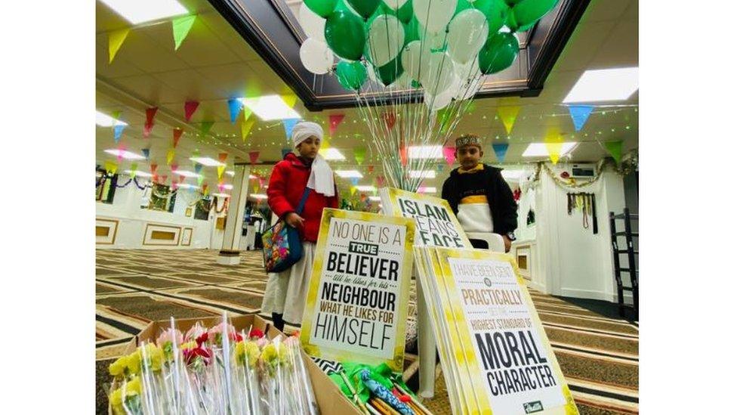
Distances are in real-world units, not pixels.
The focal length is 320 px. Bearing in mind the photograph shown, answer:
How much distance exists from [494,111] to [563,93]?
2.56ft

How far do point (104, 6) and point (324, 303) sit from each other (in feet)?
11.4

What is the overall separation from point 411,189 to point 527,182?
6009 mm

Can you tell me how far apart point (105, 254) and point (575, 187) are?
32.5 feet

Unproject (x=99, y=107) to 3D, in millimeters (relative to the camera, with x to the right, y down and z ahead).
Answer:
(-4290, -1588, 5062)

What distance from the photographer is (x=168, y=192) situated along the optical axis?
1228 cm

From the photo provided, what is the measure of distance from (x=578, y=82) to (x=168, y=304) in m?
4.35

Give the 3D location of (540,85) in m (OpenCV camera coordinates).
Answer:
(1.79, -1.27, 3.32)

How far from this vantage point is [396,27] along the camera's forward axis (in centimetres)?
122

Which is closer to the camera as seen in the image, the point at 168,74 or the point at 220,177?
the point at 168,74

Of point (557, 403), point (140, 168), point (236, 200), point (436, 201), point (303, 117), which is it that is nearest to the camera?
point (557, 403)

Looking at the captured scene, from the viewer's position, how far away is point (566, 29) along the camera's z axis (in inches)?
98.7

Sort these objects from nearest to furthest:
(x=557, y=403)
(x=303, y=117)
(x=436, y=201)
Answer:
(x=557, y=403)
(x=436, y=201)
(x=303, y=117)

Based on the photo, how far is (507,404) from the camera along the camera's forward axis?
29.7 inches

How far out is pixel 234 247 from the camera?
6.90 meters

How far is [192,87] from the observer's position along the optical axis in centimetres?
410

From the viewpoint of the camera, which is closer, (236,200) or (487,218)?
(487,218)

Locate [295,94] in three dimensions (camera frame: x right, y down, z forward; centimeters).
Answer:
(-91, -140, 396)

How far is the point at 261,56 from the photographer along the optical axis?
309 centimetres

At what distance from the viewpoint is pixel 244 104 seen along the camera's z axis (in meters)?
4.45

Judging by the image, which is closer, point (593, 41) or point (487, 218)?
point (487, 218)

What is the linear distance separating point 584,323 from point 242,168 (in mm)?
7069

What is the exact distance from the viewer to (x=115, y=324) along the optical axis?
171 centimetres
